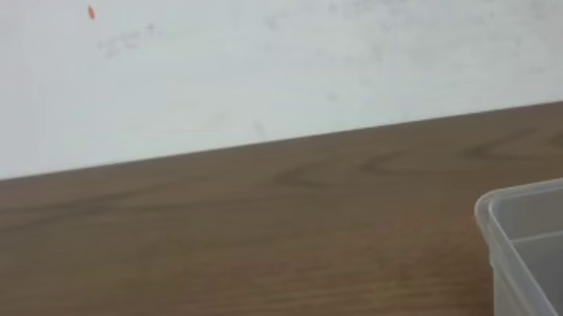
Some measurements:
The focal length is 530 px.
[request] How much distance separates the camera from the spot at pixel (149, 133)?
[reply] 63.2 cm
[request] I need to know: is the spot at pixel (336, 255) over 20 cm from the camera?
[reply] yes
[request] For this image, determine the depth of the spot at pixel (437, 115).
[reply] 60.3 cm
[request] For this photo, is the spot at pixel (320, 315) or the spot at pixel (537, 33) closer to the camera?
[reply] the spot at pixel (320, 315)
[request] Say the depth of the spot at pixel (255, 94).
[reply] 60.6 cm
